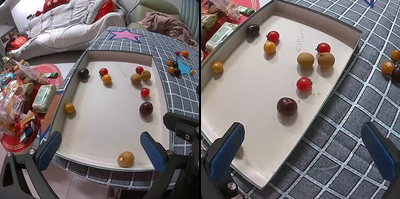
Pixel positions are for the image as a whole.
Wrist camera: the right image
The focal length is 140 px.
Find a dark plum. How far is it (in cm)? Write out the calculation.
Location: (287, 106)
Opposite edges: (277, 103), (297, 109)
Size in pixels = √((297 - 277)² + (109 - 103)²) = 21 px
Physical size ≈ 2.8 cm
Distance = focal length · physical size / size in pixels = 140 · 2.8 / 21 = 18.7 cm
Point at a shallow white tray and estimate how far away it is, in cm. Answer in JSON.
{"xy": [251, 110], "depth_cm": 20.1}
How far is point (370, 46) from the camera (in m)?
0.245
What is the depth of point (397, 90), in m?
0.205
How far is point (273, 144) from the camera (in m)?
0.180
